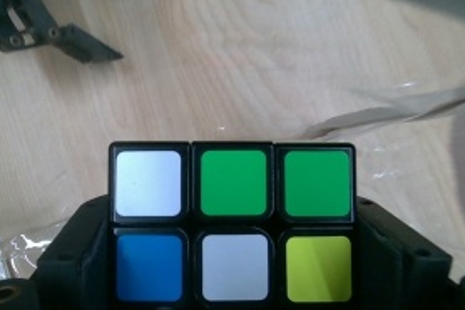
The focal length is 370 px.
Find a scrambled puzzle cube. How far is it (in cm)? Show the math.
Location: (233, 263)
Endpoints: (109, 266), (355, 266)
Size in pixels = 355 - 109 = 246 px
Real size: about 5.3 cm
Distance from the camera = focal length * real size / size in pixels = 370 * 5.3 / 246 = 8.0 cm
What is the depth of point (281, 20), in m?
0.267
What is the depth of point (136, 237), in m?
0.078
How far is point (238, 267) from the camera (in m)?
0.078
